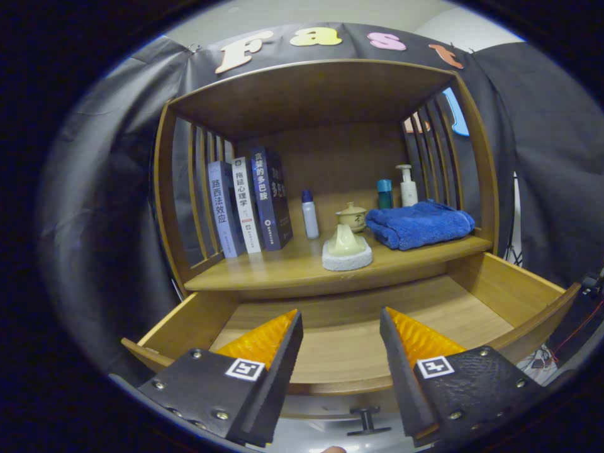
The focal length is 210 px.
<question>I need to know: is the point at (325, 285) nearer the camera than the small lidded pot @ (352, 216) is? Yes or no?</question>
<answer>Yes</answer>
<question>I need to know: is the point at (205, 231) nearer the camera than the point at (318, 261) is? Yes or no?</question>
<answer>No</answer>
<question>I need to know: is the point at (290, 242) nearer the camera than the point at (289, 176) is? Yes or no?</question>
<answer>Yes</answer>
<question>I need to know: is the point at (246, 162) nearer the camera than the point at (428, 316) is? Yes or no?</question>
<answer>No</answer>
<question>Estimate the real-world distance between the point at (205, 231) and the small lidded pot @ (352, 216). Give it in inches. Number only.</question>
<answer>13.5</answer>
